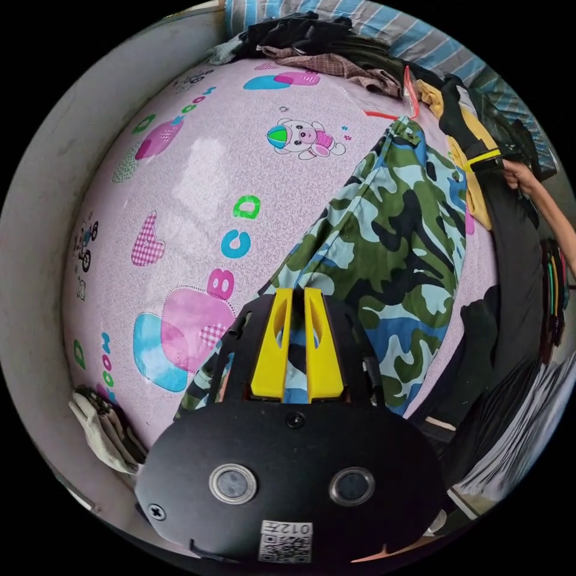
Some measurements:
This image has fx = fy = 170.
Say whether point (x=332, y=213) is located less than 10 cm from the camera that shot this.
no
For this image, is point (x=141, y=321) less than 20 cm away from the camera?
no
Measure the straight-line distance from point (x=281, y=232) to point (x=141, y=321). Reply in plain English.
About 30.5 cm.
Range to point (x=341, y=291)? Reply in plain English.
Point (x=341, y=291) sits about 24.0 cm away.
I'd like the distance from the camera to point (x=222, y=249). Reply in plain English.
About 24.8 cm from the camera.
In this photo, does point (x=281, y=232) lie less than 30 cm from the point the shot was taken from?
yes
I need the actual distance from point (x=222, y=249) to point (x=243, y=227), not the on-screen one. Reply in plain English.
roughly 4.9 cm
